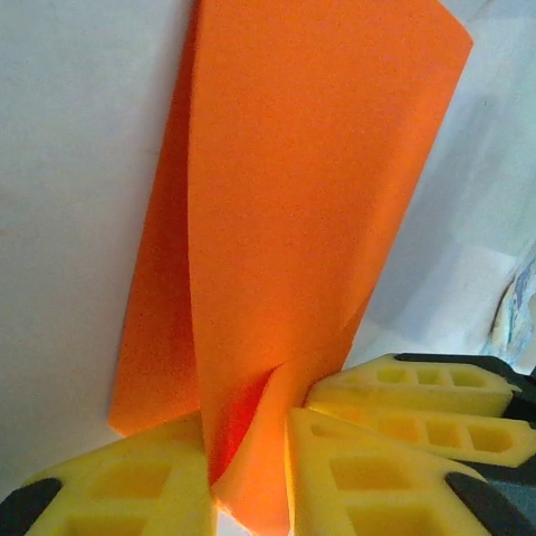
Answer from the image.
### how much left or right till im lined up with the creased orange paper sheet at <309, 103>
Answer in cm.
1.1 to the right

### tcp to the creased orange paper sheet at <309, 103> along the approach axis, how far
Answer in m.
0.024

